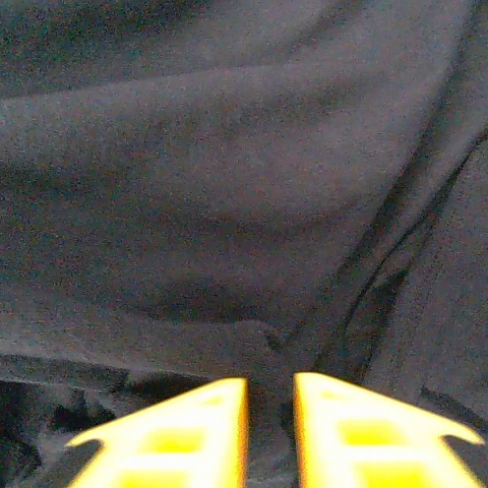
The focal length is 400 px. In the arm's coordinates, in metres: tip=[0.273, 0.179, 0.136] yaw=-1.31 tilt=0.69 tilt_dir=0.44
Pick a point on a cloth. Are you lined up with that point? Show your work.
Cloth: at (196, 192)
Where the gripper would land, going straight down: (276, 389)
Gap right in the picture ≈ -0.030 m
Gap up in the picture ≈ 0.065 m
Picture right, in the arm's axes = (cos(yaw), sin(yaw)) = (cos(-1.31), sin(-1.31)) = (0.258, -0.966)
Picture up, in the arm's axes = (-sin(yaw), cos(yaw)) = (0.966, 0.258)
Move = gap right × picture right + gap up × picture up = -0.030 × (0.258, -0.966) + 0.065 × (0.966, 0.258) = (0.055, 0.046) m
Goal = tip + move = (0.273, 0.179) + (0.055, 0.046) = (0.328, 0.225) m
Length of the move = √(0.055² + 0.046²) = 0.072 m
Lined up (within 0.02 m)? 0.072 ≥ 0.02, so no
